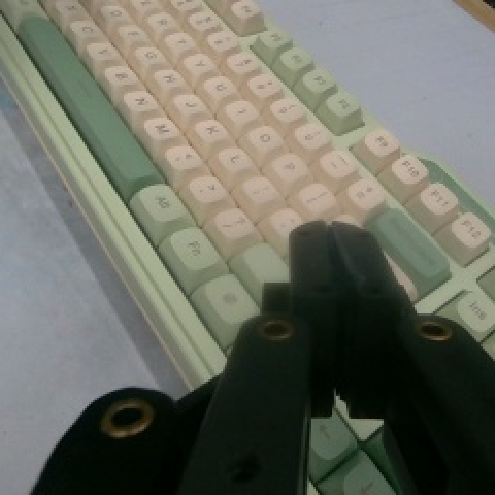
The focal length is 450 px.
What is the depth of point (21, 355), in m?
0.153
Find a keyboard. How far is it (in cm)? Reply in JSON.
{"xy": [215, 145], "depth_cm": 19.2}
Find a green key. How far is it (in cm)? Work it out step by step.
Position in the image: (413, 250)
Edge pixels: (383, 213), (438, 283)
Size in pixels = sqrt((438 - 383)^2 + (283 - 213)^2) = 89 px
True size ≈ 3.5 cm
Depth = focal length * true size / size in pixels = 450 * 3.5 / 89 = 17.7 cm
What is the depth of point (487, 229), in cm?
18.7
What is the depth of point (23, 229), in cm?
18.0
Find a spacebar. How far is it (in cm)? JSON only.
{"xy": [130, 170], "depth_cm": 17.5}
